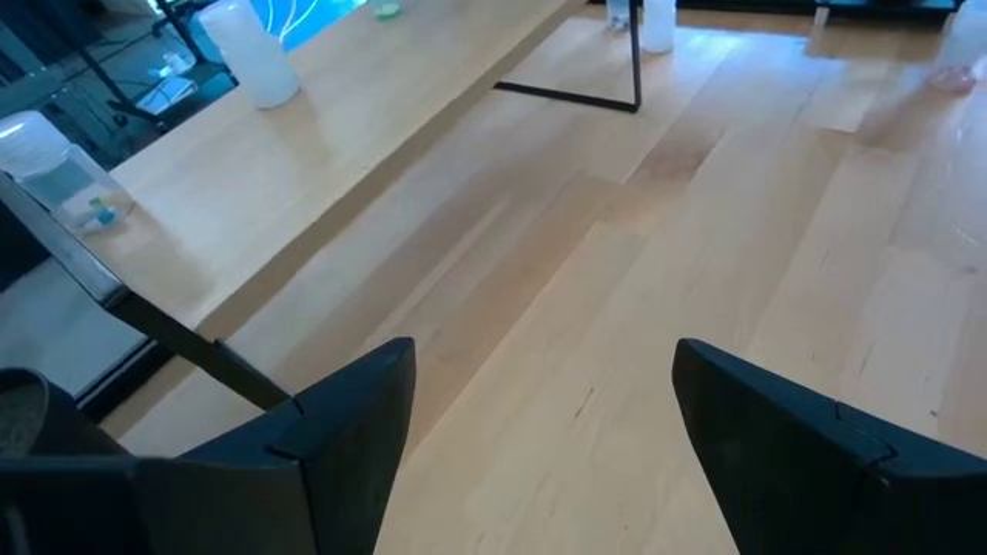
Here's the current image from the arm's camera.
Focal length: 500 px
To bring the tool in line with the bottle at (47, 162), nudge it left.
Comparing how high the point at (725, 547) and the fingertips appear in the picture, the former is lower.
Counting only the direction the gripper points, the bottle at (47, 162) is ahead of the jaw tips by 0.164 m.
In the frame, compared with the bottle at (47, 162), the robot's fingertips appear lower.
